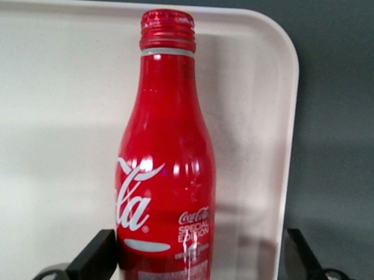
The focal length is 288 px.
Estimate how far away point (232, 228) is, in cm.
17.9
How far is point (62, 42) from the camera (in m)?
0.18
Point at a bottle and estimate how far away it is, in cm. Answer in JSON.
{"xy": [165, 179], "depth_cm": 12.4}
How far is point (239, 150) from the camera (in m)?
0.18
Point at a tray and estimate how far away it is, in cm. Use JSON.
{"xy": [57, 144], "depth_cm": 18.4}
